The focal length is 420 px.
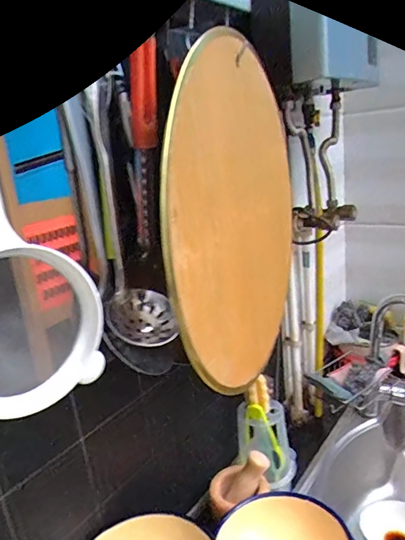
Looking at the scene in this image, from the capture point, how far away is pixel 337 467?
1053 millimetres

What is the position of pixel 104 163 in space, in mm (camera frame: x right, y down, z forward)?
(-88, -96, 384)

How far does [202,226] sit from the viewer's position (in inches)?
17.39

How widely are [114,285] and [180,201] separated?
0.105m

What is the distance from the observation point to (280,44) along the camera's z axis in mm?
661

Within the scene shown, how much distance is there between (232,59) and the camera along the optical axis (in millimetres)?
503

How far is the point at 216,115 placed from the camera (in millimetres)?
461

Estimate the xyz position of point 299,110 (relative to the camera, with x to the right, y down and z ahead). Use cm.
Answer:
(19.9, -32.8, 87.0)

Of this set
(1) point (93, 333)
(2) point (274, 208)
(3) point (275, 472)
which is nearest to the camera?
(1) point (93, 333)

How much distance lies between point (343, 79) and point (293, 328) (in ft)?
1.767

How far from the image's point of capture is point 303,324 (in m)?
1.054

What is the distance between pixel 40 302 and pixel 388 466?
3.409 feet

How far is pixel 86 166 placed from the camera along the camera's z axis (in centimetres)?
36.1

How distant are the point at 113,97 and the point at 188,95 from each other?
10.8 cm

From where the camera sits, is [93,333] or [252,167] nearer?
[93,333]

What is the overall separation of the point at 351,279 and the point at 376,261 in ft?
0.522

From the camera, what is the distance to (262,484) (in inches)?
28.83

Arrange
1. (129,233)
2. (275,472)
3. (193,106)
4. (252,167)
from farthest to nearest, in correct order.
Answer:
(275,472) > (252,167) > (129,233) > (193,106)

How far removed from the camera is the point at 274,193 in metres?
0.641

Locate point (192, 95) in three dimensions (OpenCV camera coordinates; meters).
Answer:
(-0.010, -0.168, 0.408)

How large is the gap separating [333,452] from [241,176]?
82.2 centimetres

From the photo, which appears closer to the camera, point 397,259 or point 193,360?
point 193,360

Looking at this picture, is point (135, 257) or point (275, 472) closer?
point (135, 257)
